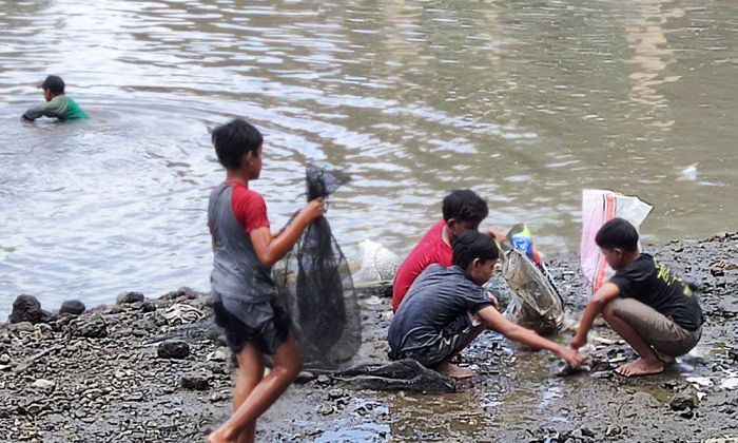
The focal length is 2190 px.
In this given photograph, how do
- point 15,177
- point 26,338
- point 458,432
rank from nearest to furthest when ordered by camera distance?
point 458,432
point 26,338
point 15,177

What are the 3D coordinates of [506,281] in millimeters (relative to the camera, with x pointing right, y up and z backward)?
(769, -333, -12227)

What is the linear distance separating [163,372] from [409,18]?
3617 centimetres

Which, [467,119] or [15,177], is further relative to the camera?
[467,119]

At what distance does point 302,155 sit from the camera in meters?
25.2

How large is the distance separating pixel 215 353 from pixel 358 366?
1.31m

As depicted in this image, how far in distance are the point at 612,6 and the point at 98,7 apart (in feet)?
39.3

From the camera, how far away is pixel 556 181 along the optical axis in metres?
22.8

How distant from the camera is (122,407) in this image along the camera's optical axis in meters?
10.7

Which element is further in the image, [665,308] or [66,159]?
[66,159]

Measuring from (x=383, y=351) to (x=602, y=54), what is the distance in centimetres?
2675

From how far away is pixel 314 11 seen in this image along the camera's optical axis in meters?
49.7

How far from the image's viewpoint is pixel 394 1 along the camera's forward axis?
172 ft

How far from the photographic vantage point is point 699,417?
33.0 feet

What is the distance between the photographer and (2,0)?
5269 centimetres

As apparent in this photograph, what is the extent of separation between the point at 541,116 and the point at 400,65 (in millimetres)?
7582

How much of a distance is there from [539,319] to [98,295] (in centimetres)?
566

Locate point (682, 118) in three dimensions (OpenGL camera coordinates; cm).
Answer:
(409, 134, -2855)

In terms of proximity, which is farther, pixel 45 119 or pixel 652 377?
pixel 45 119

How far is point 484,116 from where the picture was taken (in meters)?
28.8

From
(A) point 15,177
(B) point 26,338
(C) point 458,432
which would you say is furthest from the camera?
(A) point 15,177

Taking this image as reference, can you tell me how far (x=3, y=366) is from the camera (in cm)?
1205

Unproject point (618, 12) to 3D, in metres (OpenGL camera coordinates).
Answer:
(5.65, 4.74, -49.53)
